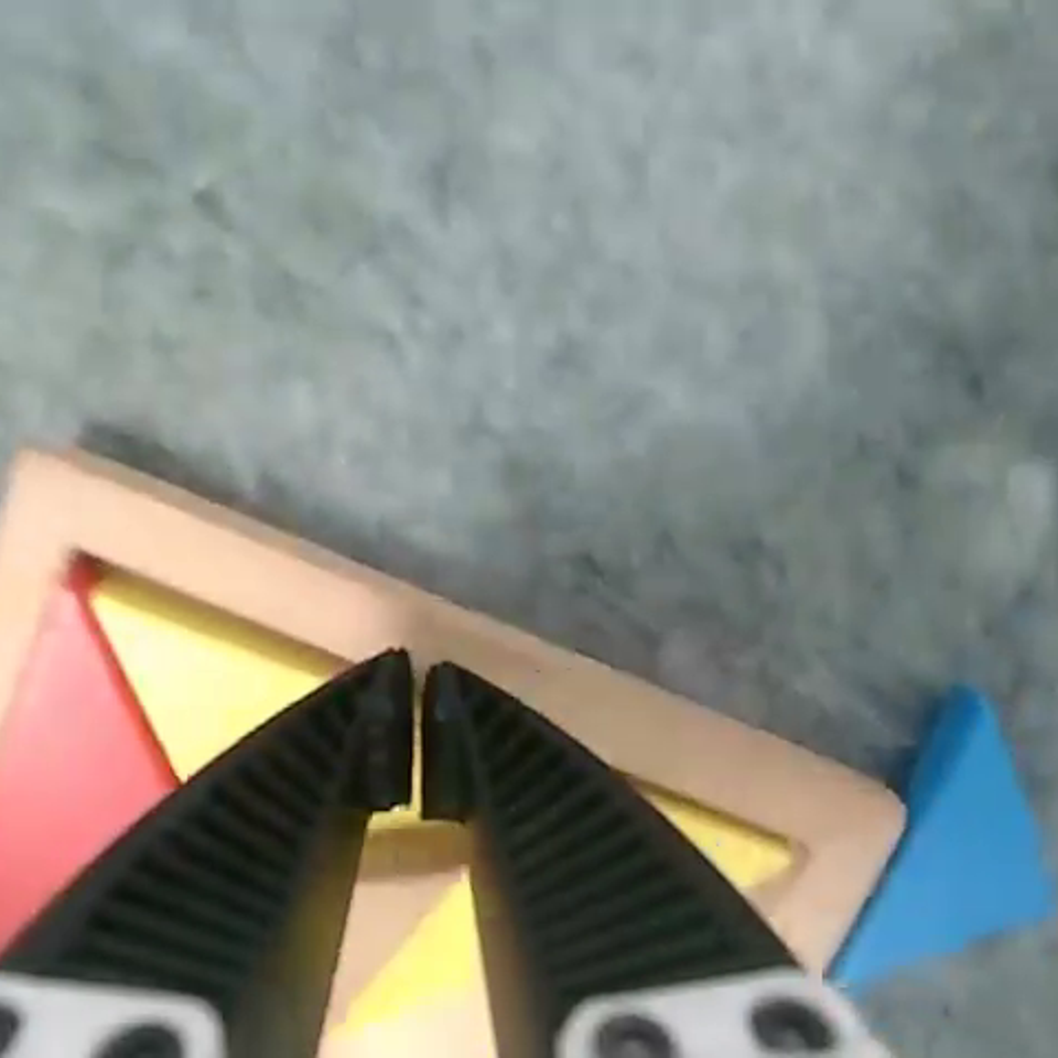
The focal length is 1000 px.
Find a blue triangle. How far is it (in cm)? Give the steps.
Pixel: (955, 838)
Edge pixels: (903, 837), (1049, 892)
Size in the image = sqrt((1049 - 903)**2 + (892 - 837)**2) = 156 px
Physical size ~ 2.2 cm
Distance from the camera = focal length * physical size / size in the image = 1000 * 2.2 / 156 = 14.1 cm
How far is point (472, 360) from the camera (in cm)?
13.0
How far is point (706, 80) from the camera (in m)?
0.123
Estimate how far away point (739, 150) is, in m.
0.125
